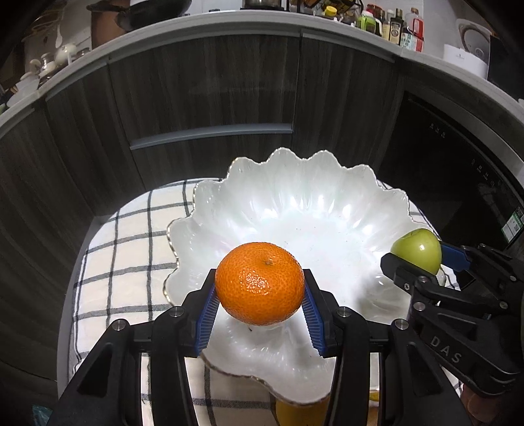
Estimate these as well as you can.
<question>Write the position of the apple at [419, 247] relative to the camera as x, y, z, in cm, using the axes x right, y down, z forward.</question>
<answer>(11.8, 1.8, 11.4)</answer>
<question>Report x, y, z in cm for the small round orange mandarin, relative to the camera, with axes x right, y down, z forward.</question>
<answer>(0.0, 2.5, 8.7)</answer>
